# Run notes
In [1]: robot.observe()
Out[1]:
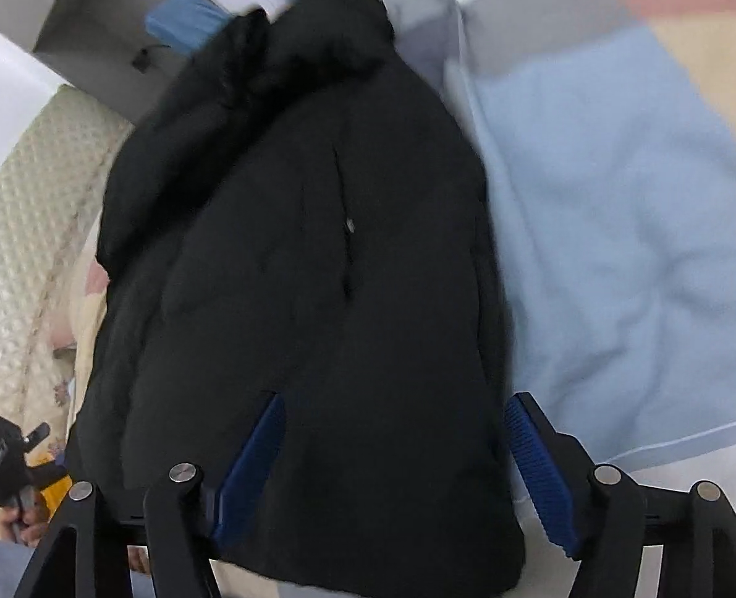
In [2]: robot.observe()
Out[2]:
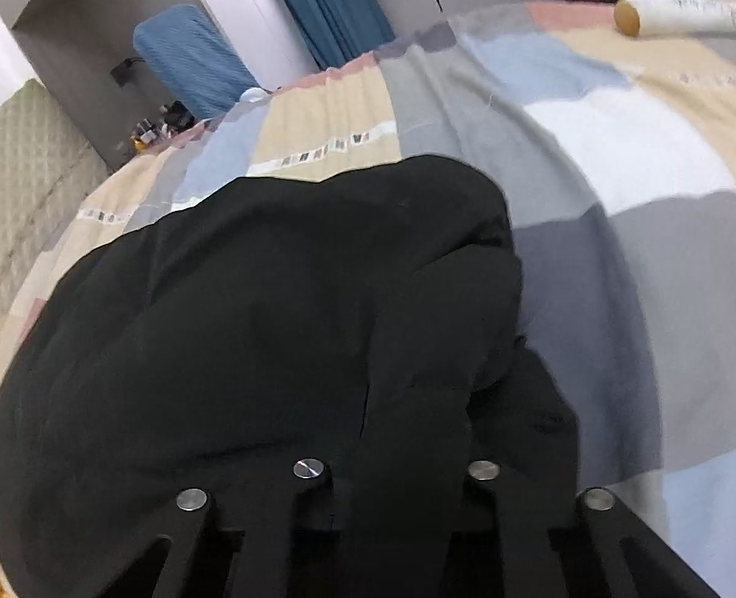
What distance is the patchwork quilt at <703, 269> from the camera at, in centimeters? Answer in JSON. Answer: {"result_cm": 16.7}
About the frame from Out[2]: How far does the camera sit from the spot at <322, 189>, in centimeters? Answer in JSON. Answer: {"result_cm": 17.6}
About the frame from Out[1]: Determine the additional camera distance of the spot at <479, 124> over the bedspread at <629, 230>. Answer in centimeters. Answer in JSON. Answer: {"result_cm": 4.7}
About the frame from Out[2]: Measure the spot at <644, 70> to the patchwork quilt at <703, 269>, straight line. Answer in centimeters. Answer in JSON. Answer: {"result_cm": 29.9}
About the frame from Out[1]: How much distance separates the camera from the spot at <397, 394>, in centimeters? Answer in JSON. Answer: {"result_cm": 13.2}
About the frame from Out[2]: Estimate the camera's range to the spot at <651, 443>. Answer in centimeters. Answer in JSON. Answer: {"result_cm": 12.5}
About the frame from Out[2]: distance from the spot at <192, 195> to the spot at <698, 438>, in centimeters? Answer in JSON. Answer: {"result_cm": 64.7}
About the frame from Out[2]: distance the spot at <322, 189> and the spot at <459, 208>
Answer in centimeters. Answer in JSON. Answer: {"result_cm": 6.6}
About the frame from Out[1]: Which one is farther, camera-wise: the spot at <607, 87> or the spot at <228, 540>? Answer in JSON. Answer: {"result": "spot at <607, 87>"}
